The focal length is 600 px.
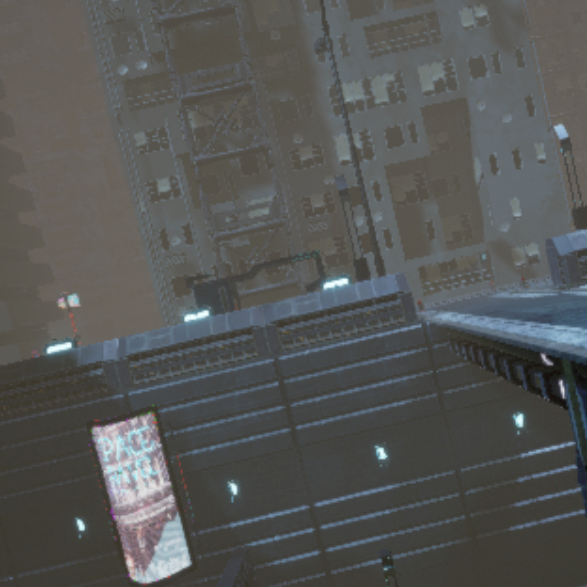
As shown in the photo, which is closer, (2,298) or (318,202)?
(318,202)

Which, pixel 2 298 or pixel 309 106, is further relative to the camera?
pixel 2 298

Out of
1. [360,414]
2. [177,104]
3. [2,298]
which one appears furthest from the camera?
[2,298]

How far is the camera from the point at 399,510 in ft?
75.9

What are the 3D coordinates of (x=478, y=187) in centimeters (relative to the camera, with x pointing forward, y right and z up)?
(3941, 1251, 699)

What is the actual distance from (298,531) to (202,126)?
24148 millimetres

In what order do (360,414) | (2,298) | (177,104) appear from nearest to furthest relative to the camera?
(360,414)
(177,104)
(2,298)

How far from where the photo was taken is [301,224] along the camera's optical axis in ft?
124

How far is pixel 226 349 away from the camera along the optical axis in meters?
24.2

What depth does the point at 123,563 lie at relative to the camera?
77.6 feet

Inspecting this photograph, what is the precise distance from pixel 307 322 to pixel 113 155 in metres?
53.5

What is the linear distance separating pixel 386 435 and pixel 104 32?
99.6 feet

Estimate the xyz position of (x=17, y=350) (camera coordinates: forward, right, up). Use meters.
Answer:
(43.39, -18.43, -4.10)

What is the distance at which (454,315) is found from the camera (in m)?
21.3

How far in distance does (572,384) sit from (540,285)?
18.5m

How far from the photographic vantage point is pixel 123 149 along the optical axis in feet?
129

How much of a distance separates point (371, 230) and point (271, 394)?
27.7ft

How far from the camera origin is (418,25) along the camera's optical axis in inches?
1512

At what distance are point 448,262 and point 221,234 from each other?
565 inches

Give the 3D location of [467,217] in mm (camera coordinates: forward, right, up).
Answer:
(41552, 12405, 5268)

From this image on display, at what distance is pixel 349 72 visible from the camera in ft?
124

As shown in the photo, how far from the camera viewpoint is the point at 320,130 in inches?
1492

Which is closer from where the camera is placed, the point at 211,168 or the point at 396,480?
the point at 396,480
